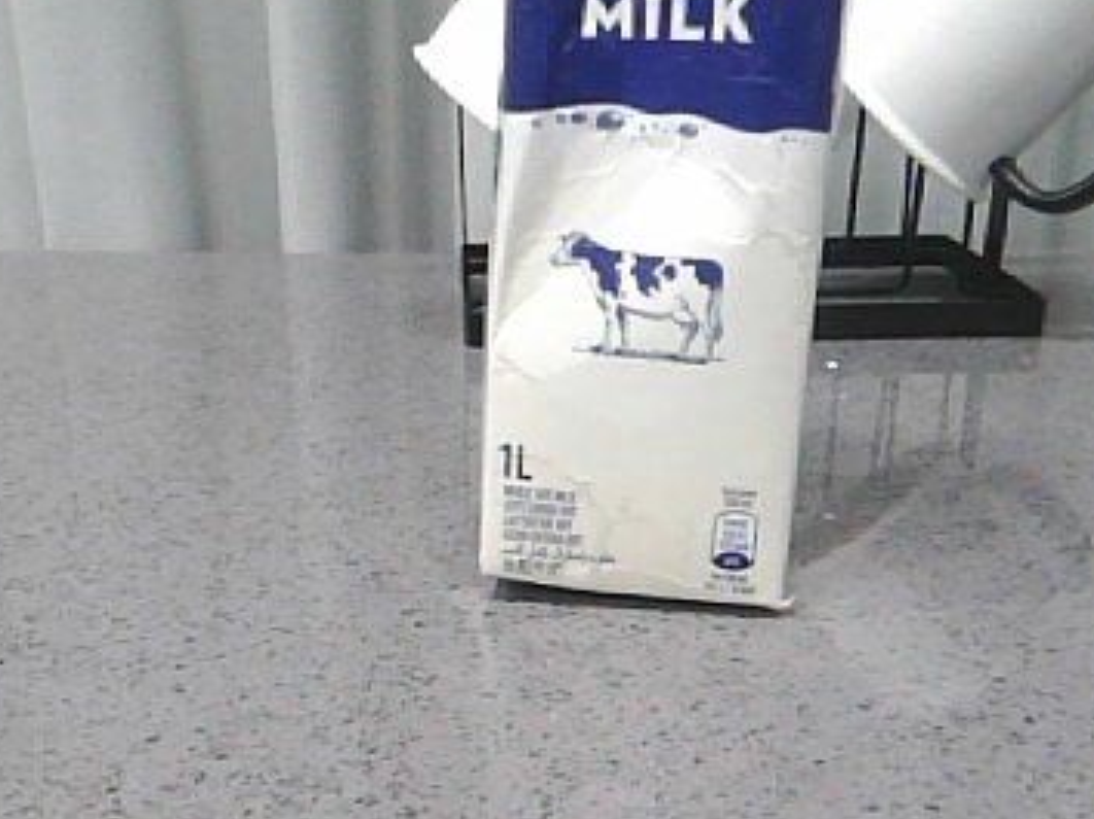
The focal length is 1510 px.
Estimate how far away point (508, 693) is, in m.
0.330
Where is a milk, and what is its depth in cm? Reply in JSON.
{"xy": [665, 78], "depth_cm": 31.7}
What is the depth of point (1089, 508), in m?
0.427
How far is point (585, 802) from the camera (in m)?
0.290
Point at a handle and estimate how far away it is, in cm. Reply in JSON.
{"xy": [1058, 202], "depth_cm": 55.1}
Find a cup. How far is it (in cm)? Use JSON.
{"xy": [968, 50], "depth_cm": 52.3}
